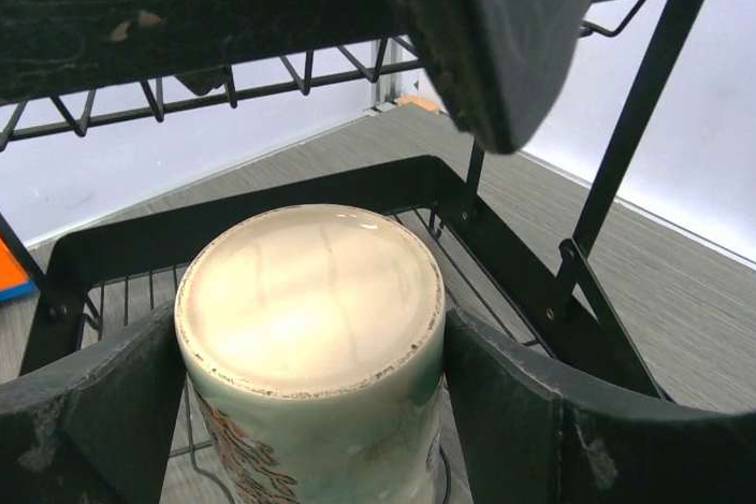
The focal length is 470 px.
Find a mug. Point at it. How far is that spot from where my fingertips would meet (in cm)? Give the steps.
Where the fingertips would meet: at (315, 318), depth ~ 14.9 cm
Mug: at (309, 298), depth ~ 12.2 cm
Forward = object depth - fingertip depth = 12.2 - 14.9 = -2.7 cm
Right of the fingertips ~ -0.1 cm
Down from the fingertips ~ -0.8 cm
Straight-line distance = sqrt(forward**2 + right**2 + down**2) = sqrt((-2.7)**2 + (-0.1)**2 + (-0.8)**2) = 2.8 cm
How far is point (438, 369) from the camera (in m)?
0.122
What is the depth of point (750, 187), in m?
0.345
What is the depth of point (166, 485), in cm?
23.2
